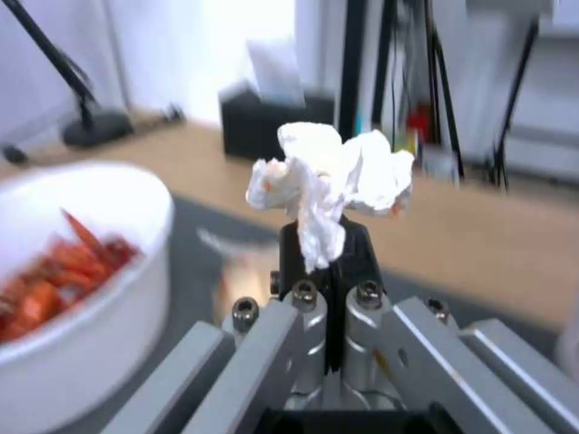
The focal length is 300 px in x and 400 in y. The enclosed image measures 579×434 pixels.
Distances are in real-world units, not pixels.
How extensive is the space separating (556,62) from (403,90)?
131.3 centimetres

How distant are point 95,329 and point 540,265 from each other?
56.2 centimetres

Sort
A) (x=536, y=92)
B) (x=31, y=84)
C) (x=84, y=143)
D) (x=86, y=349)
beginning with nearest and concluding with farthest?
(x=86, y=349), (x=84, y=143), (x=31, y=84), (x=536, y=92)

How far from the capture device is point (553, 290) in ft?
1.293

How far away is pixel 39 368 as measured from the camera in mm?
217

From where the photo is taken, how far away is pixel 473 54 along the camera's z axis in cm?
220.8

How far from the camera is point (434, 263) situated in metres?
0.431

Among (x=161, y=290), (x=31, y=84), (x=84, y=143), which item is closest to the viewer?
(x=161, y=290)

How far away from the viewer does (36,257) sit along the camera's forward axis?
356 millimetres

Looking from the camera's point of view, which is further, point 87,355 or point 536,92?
point 536,92

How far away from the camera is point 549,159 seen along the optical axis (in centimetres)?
223.2

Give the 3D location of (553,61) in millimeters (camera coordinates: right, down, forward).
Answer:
(1848, -818, 2036)

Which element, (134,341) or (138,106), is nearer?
(134,341)

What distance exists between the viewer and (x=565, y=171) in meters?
2.211

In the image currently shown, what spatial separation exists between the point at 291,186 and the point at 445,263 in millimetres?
391

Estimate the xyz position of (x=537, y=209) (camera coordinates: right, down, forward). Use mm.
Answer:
(466, -10, 545)

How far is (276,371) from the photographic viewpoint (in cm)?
7.1

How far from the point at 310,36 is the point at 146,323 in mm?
582

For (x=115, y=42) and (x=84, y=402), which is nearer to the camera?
(x=84, y=402)

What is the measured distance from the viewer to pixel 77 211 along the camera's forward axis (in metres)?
0.381

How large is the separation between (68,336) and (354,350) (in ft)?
0.735

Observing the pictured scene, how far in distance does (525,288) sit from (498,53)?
7.654 feet

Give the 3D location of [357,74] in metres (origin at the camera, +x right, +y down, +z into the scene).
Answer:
(0.166, -0.260, 0.716)
